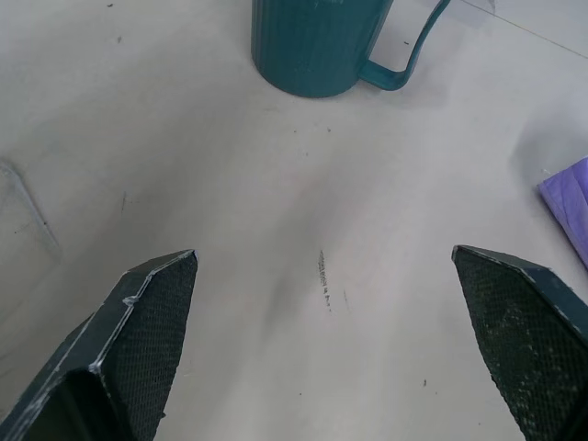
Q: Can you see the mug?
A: yes
